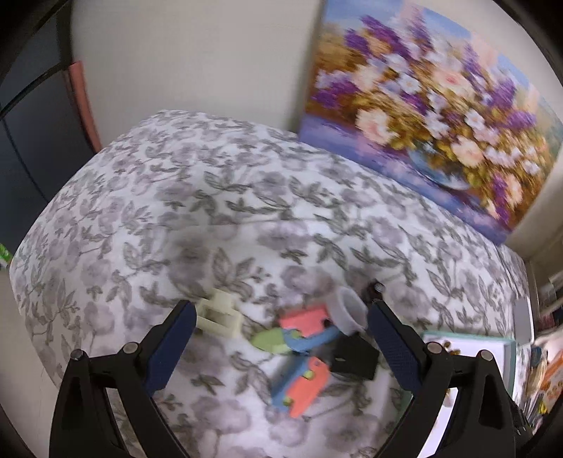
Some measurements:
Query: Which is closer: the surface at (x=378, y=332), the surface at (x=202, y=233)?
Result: surface at (x=378, y=332)
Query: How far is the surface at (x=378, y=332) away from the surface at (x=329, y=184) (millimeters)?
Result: 321
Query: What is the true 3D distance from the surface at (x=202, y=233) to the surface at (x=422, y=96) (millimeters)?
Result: 455
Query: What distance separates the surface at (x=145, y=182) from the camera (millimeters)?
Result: 351
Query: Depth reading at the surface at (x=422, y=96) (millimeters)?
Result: 265
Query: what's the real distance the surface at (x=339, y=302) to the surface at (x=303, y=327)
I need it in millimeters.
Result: 48
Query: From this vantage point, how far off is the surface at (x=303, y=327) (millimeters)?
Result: 223
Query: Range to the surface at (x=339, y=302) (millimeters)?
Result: 216
